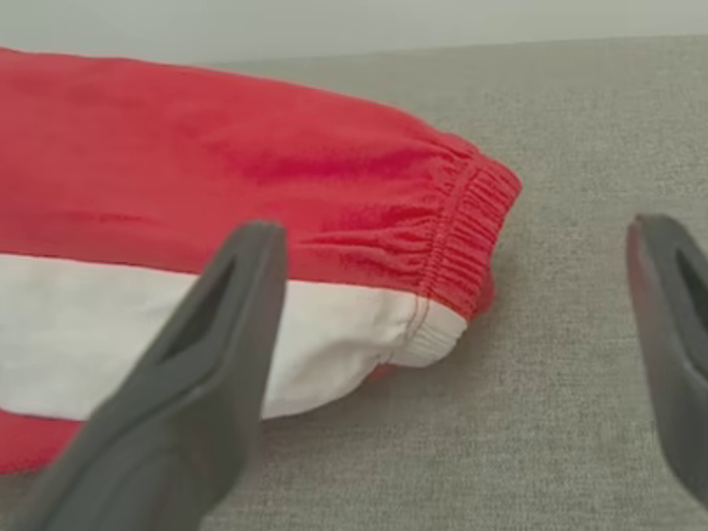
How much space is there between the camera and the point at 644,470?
217 millimetres

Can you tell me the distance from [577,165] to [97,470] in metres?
0.280

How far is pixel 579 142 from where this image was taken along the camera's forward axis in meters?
0.344

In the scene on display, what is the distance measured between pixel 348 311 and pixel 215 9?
51.4 cm

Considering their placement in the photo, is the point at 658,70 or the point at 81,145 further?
the point at 658,70

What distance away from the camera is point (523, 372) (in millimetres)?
249

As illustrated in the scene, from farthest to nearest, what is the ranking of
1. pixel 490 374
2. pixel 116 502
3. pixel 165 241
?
pixel 490 374 → pixel 165 241 → pixel 116 502

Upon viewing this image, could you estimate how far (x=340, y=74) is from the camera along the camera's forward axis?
0.449 metres

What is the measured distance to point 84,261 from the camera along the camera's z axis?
221mm

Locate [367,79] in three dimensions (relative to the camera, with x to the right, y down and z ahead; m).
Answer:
(0.008, -0.095, 0.433)

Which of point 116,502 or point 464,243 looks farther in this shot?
point 464,243

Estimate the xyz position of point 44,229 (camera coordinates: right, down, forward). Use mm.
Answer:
(-75, -9, 225)

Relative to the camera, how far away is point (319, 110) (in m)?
0.255

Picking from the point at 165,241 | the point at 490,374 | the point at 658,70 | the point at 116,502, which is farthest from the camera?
the point at 658,70

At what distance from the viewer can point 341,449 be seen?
242 mm

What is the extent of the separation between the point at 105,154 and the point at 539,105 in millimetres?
209

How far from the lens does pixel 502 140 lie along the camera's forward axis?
1.157 feet

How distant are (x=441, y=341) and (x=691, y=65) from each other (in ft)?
0.842

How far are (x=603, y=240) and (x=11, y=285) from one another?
0.182 m

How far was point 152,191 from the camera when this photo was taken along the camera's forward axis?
0.230m

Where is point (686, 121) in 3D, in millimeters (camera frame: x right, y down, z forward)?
(143, -62, 347)

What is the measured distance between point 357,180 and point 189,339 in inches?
5.95
